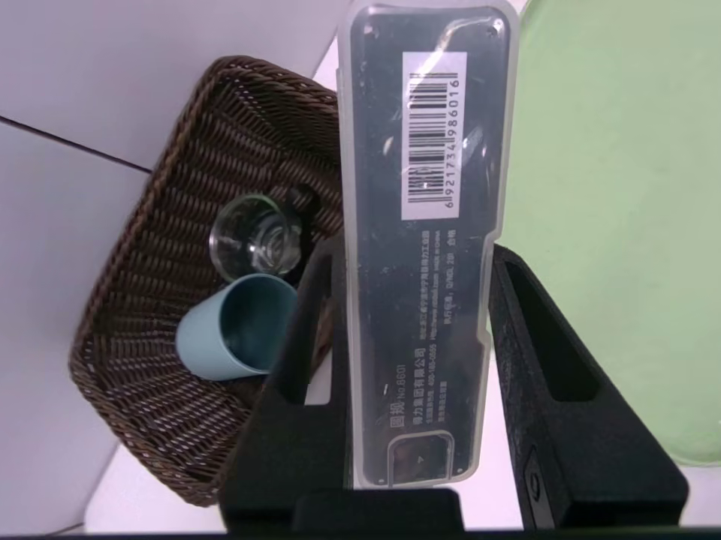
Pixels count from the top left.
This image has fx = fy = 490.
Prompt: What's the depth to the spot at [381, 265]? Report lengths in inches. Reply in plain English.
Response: The camera is separated from the spot at [381, 265] by 5.3 inches.

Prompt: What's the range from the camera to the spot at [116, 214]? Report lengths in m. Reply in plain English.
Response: The range from the camera to the spot at [116, 214] is 0.390 metres.

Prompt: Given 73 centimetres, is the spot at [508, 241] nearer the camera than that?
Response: Yes

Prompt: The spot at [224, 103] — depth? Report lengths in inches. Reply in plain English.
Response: From the viewpoint of this photo, the spot at [224, 103] is 15.4 inches away.

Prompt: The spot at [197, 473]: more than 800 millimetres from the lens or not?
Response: No

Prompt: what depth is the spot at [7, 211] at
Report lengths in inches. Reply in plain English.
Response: The depth of the spot at [7, 211] is 13.0 inches.

